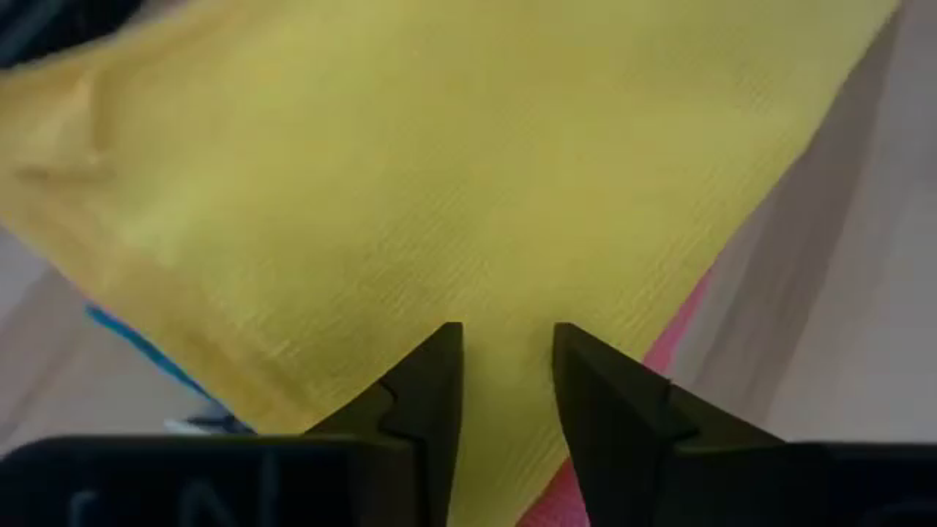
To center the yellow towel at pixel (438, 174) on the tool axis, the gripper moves 2.0 centimeters left and 3.4 centimeters up.
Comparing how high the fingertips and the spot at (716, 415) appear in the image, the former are higher.
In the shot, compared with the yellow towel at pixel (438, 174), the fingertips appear lower.
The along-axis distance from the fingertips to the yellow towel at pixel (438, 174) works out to 3.8 centimeters.
